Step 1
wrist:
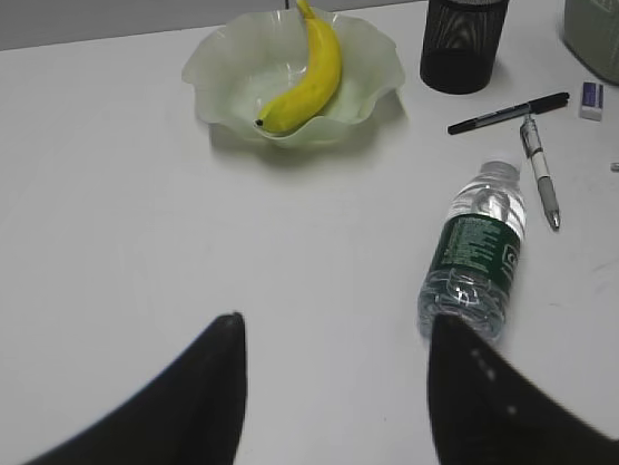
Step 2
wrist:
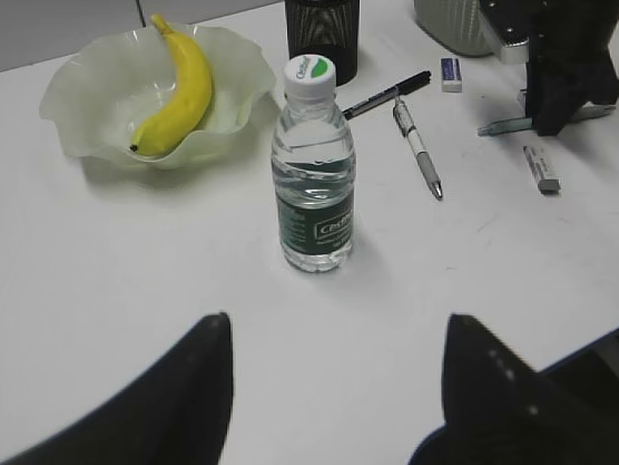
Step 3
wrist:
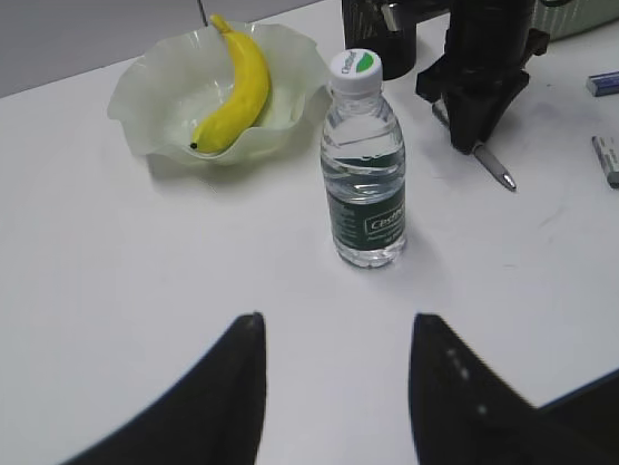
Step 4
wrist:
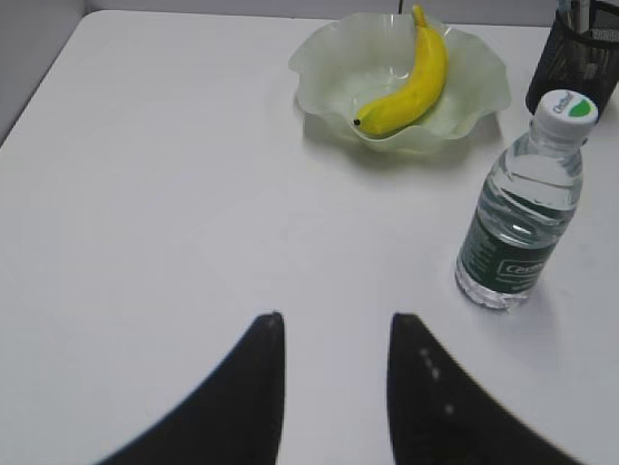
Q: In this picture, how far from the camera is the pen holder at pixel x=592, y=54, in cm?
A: 49.7 centimetres.
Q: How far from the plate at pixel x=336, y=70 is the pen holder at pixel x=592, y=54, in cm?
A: 24.9 centimetres.
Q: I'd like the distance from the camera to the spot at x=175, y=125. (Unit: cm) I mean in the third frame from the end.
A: 50.5 centimetres.
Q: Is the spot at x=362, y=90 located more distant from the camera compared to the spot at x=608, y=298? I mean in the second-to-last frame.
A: No.
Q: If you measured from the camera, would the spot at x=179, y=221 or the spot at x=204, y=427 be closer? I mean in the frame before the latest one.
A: The spot at x=204, y=427.
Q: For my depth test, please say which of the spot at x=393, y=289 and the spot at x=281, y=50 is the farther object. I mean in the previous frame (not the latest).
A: The spot at x=281, y=50.
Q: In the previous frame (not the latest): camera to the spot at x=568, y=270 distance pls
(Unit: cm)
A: 40.8 centimetres.
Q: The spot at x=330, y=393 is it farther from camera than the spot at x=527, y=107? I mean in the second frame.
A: No.
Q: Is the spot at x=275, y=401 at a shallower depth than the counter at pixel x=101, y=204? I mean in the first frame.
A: Yes.
